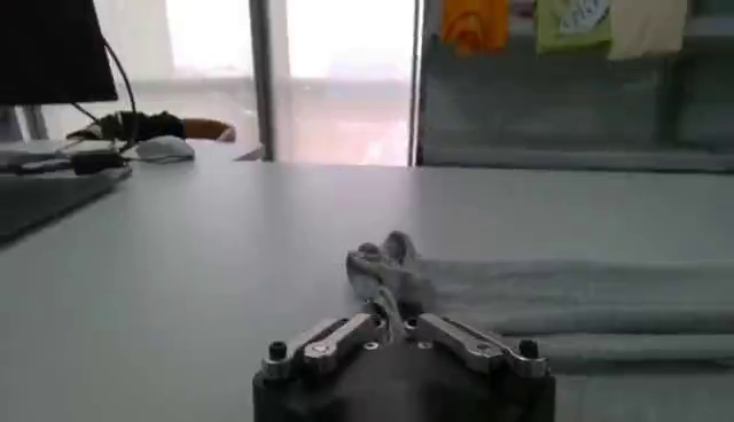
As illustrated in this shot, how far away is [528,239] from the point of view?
0.361 m

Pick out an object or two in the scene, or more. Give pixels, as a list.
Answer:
- shirt (396, 266)

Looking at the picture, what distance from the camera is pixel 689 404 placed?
0.593 ft

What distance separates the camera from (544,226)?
0.395 meters

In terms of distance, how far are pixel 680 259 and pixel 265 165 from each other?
0.568 metres

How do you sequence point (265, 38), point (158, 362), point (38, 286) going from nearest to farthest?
1. point (158, 362)
2. point (38, 286)
3. point (265, 38)

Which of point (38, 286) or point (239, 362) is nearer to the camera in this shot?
point (239, 362)

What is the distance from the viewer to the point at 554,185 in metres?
0.545

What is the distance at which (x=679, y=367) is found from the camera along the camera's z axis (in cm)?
20.3

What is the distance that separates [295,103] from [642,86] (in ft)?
4.684

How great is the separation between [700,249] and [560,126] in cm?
127.4

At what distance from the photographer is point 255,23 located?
168.9 cm

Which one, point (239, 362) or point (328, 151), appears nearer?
point (239, 362)

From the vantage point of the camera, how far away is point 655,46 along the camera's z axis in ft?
3.345

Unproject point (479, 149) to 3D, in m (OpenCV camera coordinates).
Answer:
(0.357, -0.194, 1.173)

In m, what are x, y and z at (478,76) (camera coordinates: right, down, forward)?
(0.435, -0.519, 1.441)

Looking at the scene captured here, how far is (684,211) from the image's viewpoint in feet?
1.446

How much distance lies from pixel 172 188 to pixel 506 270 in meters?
0.446
